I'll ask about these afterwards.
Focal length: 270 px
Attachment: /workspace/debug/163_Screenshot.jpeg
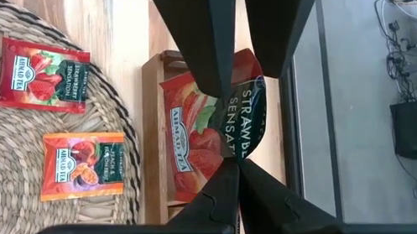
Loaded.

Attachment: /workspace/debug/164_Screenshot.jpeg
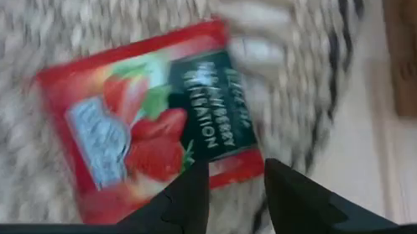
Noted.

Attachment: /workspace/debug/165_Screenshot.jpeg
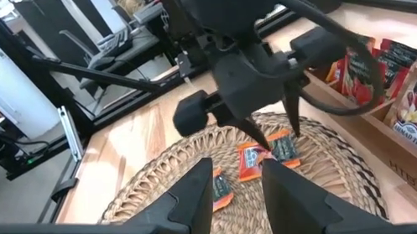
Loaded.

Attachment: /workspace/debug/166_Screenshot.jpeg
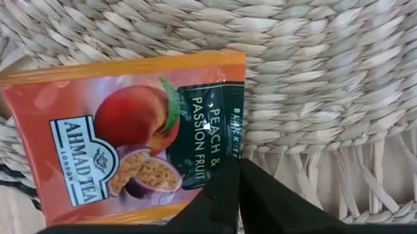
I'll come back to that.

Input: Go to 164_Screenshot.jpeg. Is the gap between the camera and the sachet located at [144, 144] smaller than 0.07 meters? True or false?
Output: False
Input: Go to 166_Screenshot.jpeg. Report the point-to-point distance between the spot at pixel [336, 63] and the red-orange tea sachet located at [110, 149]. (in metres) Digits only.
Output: 0.085
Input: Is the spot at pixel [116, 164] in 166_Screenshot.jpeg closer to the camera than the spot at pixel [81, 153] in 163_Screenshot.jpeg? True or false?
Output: True
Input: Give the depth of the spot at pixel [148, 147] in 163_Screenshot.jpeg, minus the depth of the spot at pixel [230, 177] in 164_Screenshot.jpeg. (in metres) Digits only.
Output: 0.198
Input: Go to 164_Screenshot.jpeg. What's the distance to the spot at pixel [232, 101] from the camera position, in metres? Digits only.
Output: 0.115
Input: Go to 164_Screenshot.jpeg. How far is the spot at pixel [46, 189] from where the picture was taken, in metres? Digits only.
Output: 0.115
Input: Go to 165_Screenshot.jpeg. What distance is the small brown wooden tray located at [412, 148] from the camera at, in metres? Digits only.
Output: 0.208
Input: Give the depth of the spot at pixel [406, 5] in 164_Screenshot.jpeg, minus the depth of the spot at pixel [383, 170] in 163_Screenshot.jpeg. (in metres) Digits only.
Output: -2.106
